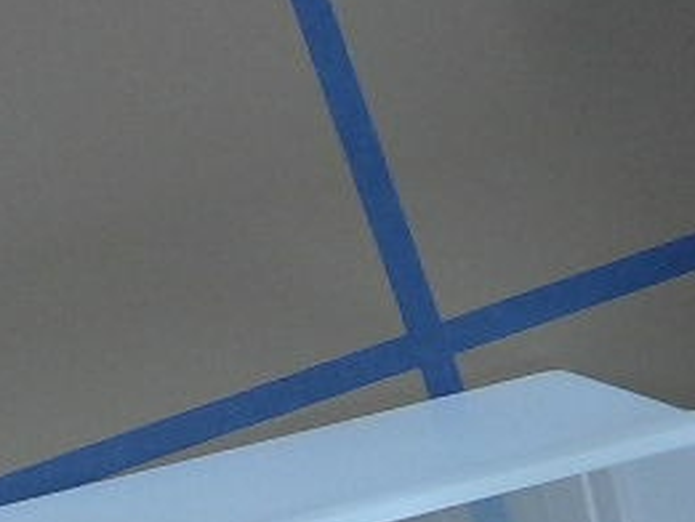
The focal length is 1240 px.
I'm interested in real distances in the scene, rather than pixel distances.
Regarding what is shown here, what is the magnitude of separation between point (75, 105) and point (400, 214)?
0.09 metres

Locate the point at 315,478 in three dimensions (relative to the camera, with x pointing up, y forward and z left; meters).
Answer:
(-0.050, 0.284, 0.007)

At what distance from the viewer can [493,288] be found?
340mm

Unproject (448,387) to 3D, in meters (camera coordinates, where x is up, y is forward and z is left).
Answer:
(-0.035, 0.342, -0.028)

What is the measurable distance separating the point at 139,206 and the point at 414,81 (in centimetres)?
8.0

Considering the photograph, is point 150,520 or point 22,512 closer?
point 150,520

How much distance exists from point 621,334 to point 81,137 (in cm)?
15.6

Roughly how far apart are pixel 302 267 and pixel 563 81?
0.281ft

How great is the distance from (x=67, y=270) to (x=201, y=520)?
90mm

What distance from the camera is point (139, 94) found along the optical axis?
32.4 cm

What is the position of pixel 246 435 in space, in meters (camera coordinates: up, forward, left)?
(-0.048, 0.338, 0.028)

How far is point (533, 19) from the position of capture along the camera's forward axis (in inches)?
13.11

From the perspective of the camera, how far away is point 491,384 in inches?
13.45

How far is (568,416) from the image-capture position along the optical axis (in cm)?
28.5

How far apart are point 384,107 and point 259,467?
3.96 inches

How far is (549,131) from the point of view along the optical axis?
337 mm

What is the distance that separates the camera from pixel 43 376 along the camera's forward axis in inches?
13.00

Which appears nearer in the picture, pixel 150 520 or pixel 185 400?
pixel 150 520

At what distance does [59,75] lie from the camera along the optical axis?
1.056ft

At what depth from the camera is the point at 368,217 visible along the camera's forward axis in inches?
13.16
